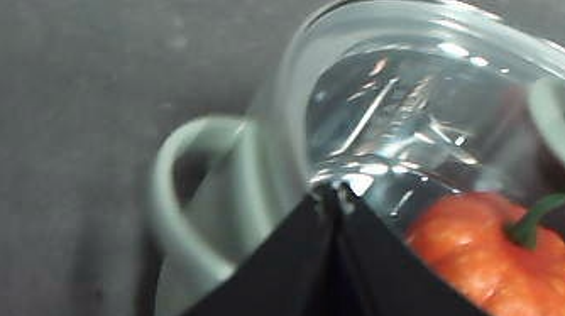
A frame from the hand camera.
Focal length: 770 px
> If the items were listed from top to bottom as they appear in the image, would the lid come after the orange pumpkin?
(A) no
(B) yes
(A)
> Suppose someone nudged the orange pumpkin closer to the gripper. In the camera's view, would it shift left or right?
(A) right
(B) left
(B)
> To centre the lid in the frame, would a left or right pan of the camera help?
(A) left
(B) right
(B)
